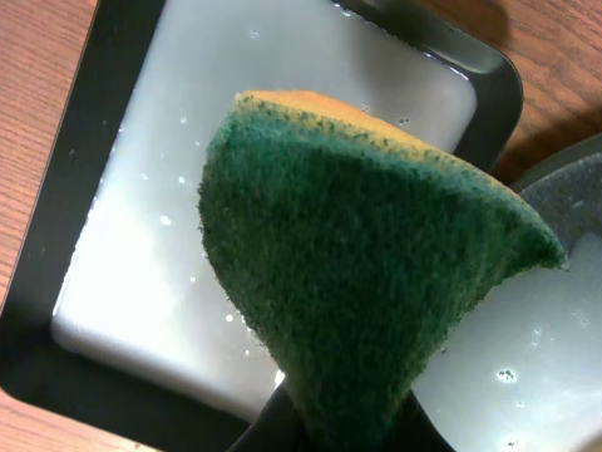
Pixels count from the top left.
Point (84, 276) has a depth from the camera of 10.2 inches.
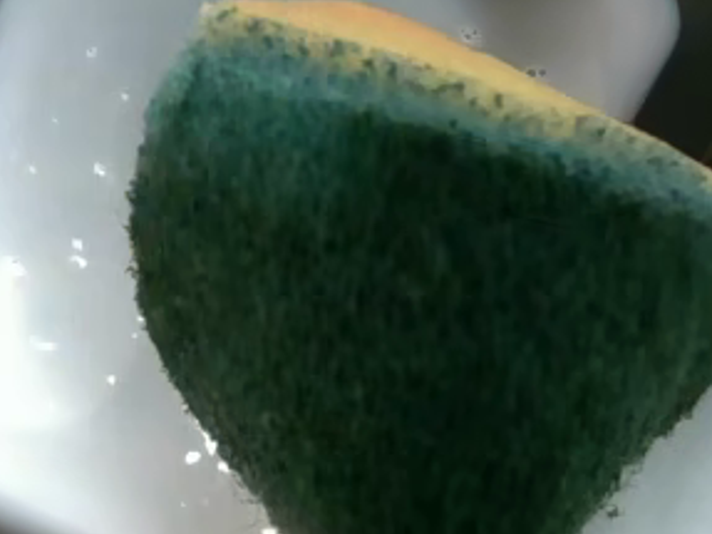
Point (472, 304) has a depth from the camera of 2.5 inches.
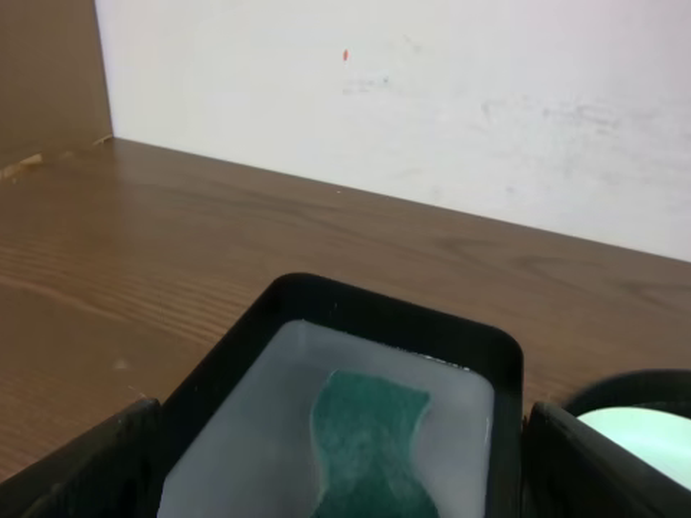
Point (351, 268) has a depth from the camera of 18.3 inches.
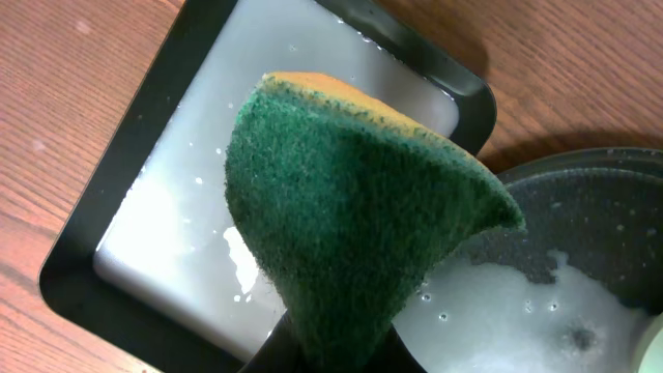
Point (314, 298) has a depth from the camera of 2.5 inches.
